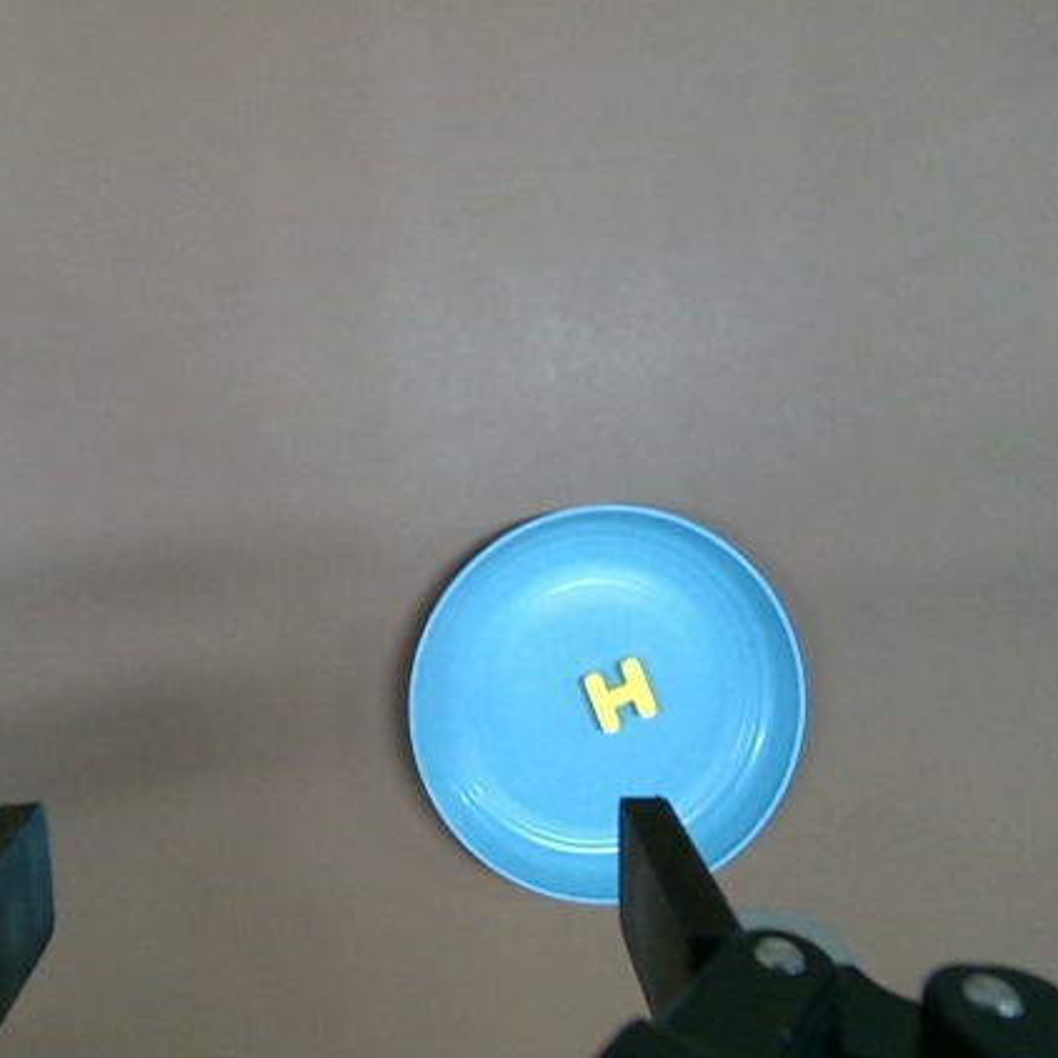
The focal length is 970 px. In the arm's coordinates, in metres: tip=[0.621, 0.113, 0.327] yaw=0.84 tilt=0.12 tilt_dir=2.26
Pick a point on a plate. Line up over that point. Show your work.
Plate: pixel (511, 721)
Spot straight below the gripper: (362, 581)
Gap right in the picture: about 0.075 m
Gap up in the picture: about -0.071 m
Picture right, in the arm's axes = (cos(yaw), sin(yaw)) = (cos(0.84), sin(0.84)) = (0.667, 0.745)
Picture up, in the arm's axes = (-sin(yaw), cos(yaw)) = (-0.745, 0.667)
Move = gap right * picture right + gap up * picture up = 0.075 * (0.667, 0.745) + (-0.071) * (-0.745, 0.667) = (0.103, 0.009) m
Target = tip + move = (0.621, 0.113) + (0.103, 0.009) = (0.724, 0.122) m
Distance to move = sqrt(0.103^2 + 0.009^2) = 0.103 m
Lined up already (within 0.02 m)? 0.103 >= 0.02, so no
